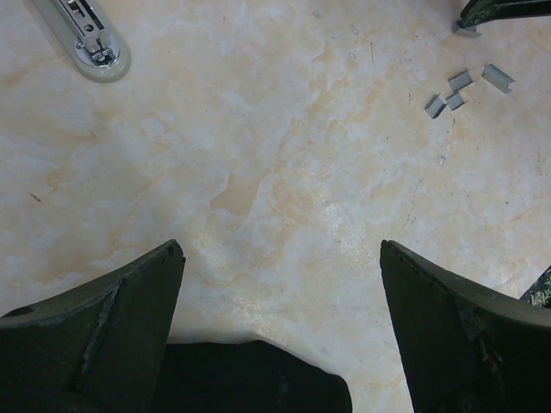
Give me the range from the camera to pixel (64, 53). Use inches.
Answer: 9.2in or so.
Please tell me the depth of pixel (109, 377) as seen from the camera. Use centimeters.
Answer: About 8.7cm.
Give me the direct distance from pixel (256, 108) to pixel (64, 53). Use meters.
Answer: Roughly 0.141m.
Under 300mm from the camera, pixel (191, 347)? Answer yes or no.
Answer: Yes.
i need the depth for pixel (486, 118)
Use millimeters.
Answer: 342mm, roughly.
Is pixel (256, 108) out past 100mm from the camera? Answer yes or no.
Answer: Yes.
